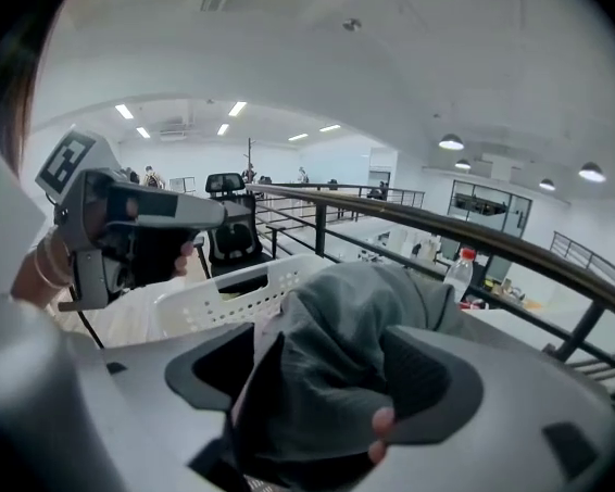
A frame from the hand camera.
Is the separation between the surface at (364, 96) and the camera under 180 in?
Yes
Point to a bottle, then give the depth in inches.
(462, 272), 12 in
